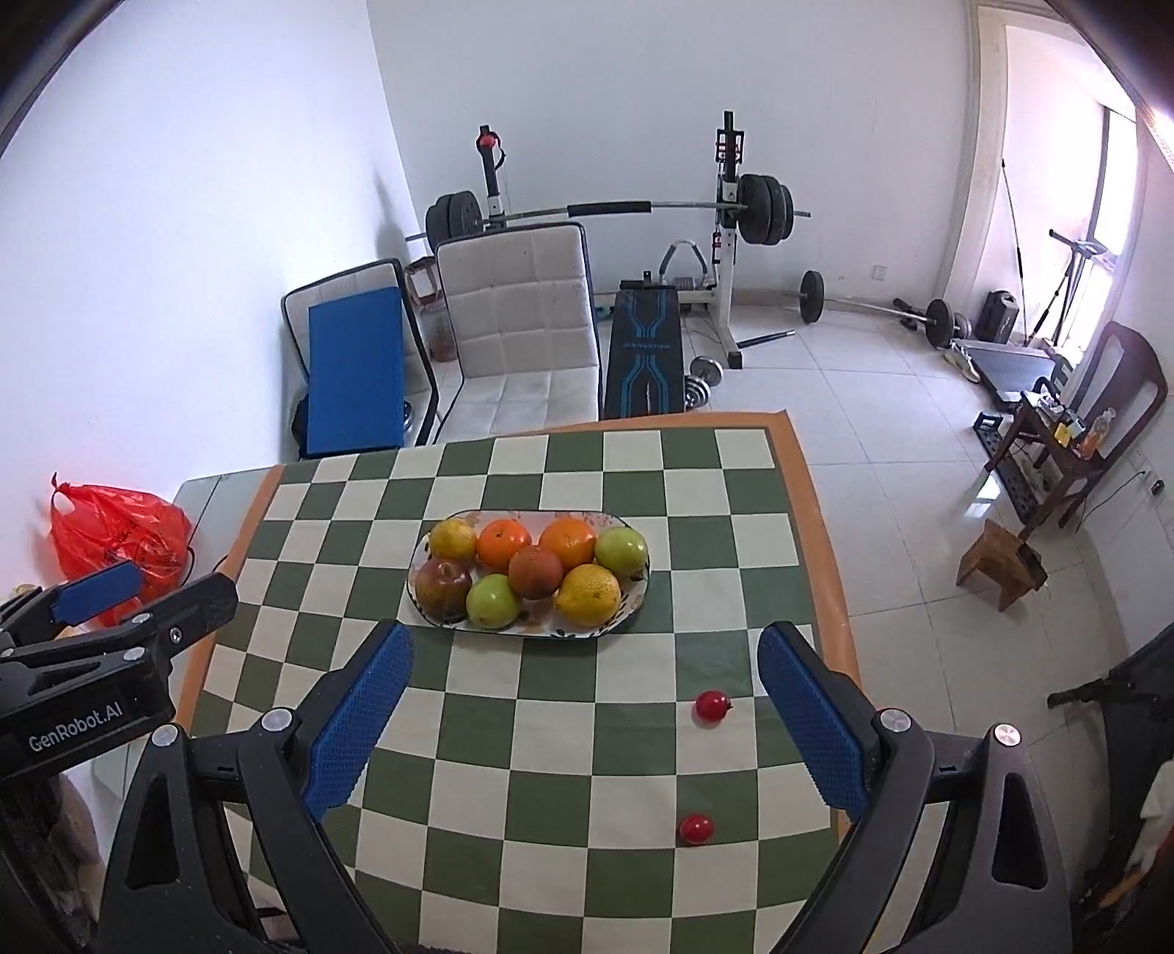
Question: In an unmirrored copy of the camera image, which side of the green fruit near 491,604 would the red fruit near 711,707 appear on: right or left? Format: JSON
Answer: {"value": "right"}

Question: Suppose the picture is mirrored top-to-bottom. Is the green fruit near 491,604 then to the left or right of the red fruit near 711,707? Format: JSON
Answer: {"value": "left"}

